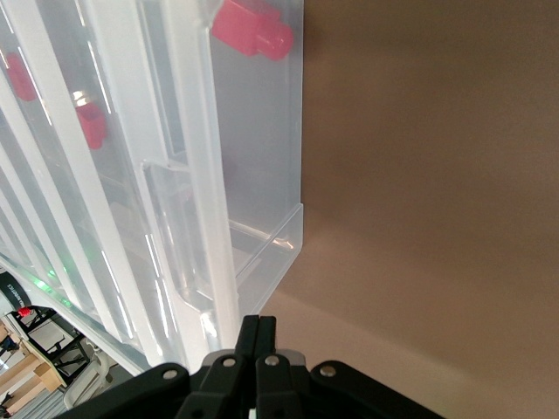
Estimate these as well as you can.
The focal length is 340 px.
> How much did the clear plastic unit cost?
Can't tell from the photo
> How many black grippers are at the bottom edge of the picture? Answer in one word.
One
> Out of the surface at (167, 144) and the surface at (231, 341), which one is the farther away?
surface at (231, 341)
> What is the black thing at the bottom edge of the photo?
Probably the robot's gripper
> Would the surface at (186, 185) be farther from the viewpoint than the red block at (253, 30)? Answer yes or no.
No.
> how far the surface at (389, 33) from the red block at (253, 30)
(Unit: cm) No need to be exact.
10
